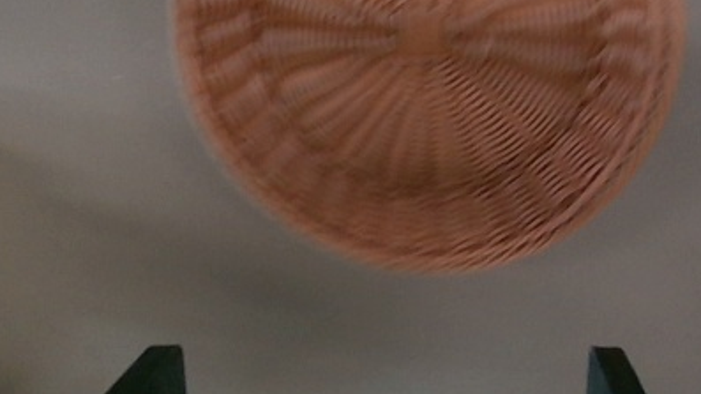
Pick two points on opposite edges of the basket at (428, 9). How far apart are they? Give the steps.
True size ≈ 28.7 cm
Edges: (173, 16), (682, 16)
Size in pixels = 682 - 173 = 509 px
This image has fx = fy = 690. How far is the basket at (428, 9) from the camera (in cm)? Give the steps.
Distance from the camera = focal length * true size / size in pixels = 690 * 28.7 / 509 = 38.9 cm
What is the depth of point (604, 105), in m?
0.417
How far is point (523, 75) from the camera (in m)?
0.433
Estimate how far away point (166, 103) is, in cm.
47.8
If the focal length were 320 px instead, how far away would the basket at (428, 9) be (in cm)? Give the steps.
Distance from the camera = focal length * true size / size in pixels = 320 * 28.7 / 509 = 18.0 cm
